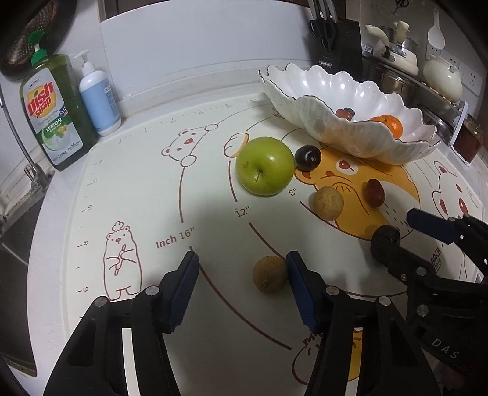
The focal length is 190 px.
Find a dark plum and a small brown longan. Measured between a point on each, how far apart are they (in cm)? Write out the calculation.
Dark plum: at (308, 157), depth ~ 16.7 cm
Small brown longan: at (270, 274), depth ~ 10.2 cm
Offset in the image plane ~ 9.9 cm
Depth offset = 16.7 - 10.2 = 6.5 cm
Distance = sqrt(offset in the image plane**2 + depth offset**2) = sqrt(9.9**2 + 6.5**2) = 11.8 cm
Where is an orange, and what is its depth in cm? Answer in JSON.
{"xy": [392, 125], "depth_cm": 19.1}
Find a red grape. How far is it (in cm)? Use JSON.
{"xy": [374, 192], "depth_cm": 14.4}
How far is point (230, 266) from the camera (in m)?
0.127
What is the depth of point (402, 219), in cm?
14.0
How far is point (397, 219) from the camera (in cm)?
14.0
